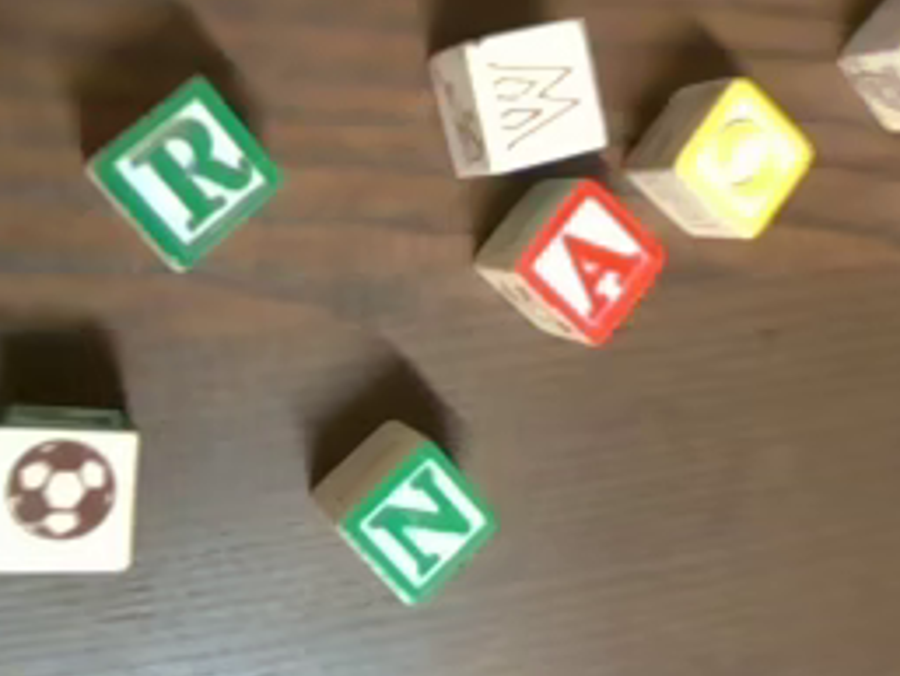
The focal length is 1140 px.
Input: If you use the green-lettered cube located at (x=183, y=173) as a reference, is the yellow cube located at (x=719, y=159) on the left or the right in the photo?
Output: right
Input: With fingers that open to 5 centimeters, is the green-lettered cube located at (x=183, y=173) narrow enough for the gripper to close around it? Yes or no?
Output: yes
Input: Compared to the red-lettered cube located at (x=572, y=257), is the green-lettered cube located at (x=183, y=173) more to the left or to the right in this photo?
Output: left
